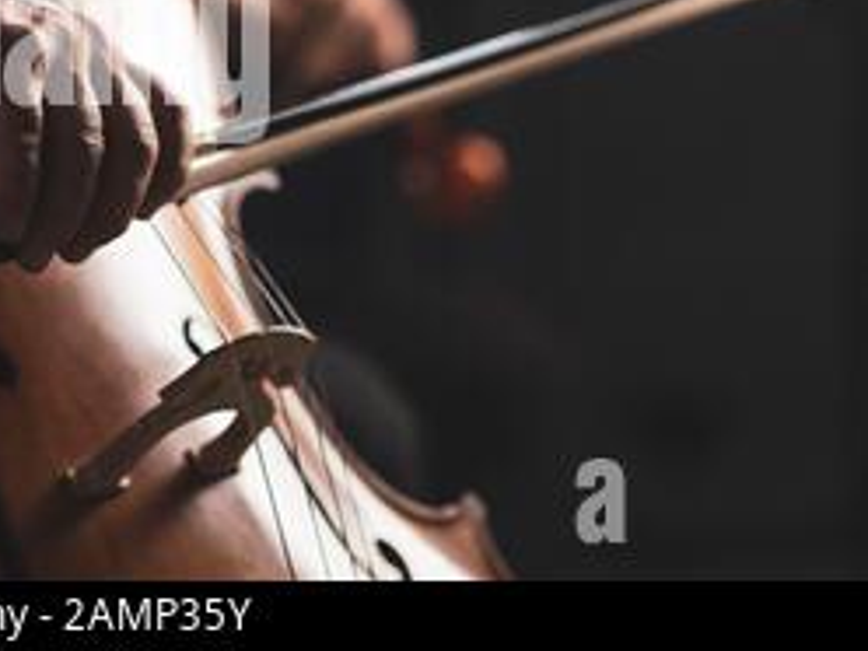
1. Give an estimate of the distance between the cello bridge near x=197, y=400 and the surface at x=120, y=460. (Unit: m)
0.041 m
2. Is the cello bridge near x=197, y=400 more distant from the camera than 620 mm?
yes
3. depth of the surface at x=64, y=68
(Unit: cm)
132.3 cm
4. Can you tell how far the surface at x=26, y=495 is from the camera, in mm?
1371 mm
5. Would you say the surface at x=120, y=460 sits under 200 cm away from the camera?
yes
